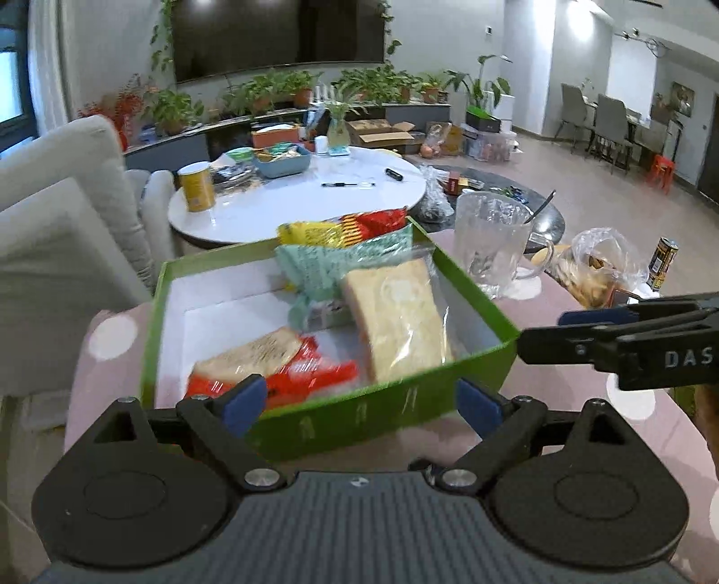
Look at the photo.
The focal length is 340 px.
How far is the spot at pixel (397, 40) beyond the spot at pixel (535, 303) as seen from the camera?
1771 mm farther.

Looking at this photo, would you say the spot at pixel (432, 62) is nearer to the camera than the spot at pixel (134, 186)? True or false?
false

Find the distance between the spot at pixel (488, 326) and the camera.
That's 270 mm.

Find the distance between the spot at pixel (529, 496) and the camera.
Its depth is about 51 mm.

150 mm — is the spot at pixel (353, 304) closer than that to the camera? True or false?
false

